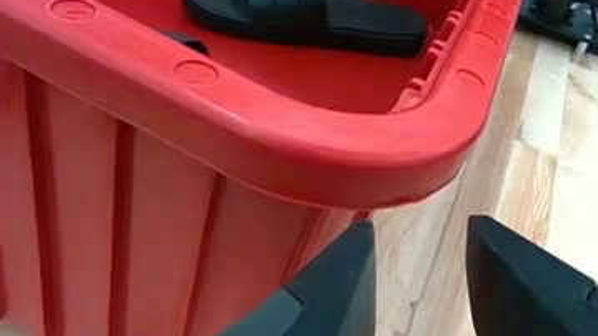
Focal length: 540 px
Judging by depth only, is the spot at pixel (249,273) nearer to the viewer than the spot at pixel (323,123)? Write 1 for yes and 0 for no.
Answer:
0
How long would a straight line from the spot at pixel (500,198) to the spot at pixel (230,120) be? In cm, please.
Answer:
36.6 cm
What's the z-distance of the spot at pixel (292,180) from the camera? In cm, please.
Answer:
12.3 cm
How far away does the spot at pixel (515,87) sit from the point where this was shot? In cm, please.
Answer:
58.9 cm
From where the camera stands, is the spot at pixel (230,120) or the spot at pixel (500,198) closer?
Answer:
the spot at pixel (230,120)
